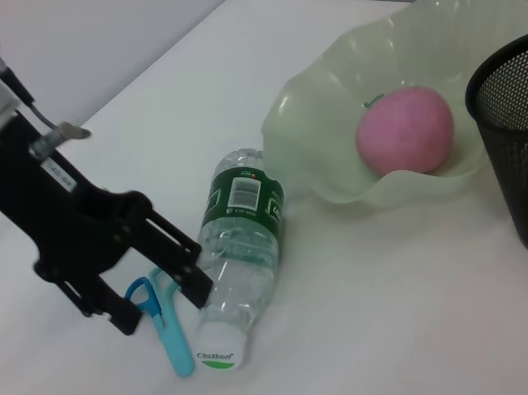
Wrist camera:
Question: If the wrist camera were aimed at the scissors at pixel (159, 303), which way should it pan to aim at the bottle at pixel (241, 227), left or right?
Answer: Right.

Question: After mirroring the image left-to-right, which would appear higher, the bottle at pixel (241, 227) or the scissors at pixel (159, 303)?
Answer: The bottle.

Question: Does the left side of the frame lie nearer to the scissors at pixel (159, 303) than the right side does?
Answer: Yes.

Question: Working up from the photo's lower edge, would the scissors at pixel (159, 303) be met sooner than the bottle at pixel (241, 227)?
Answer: Yes.

